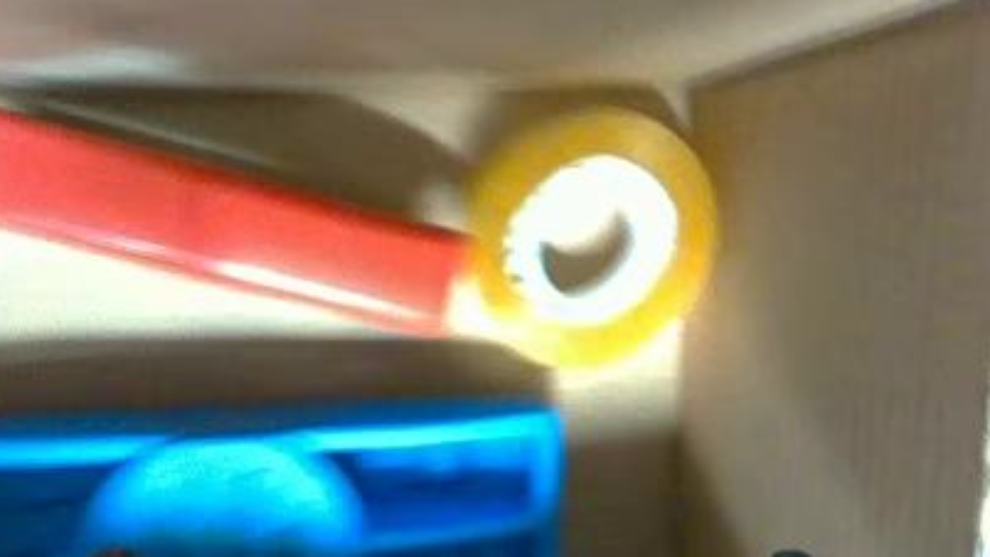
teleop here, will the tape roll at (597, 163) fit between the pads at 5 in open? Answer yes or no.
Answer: Yes.
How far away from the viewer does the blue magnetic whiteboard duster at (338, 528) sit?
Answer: 168 mm.
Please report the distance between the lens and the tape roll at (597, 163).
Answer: 168 mm.
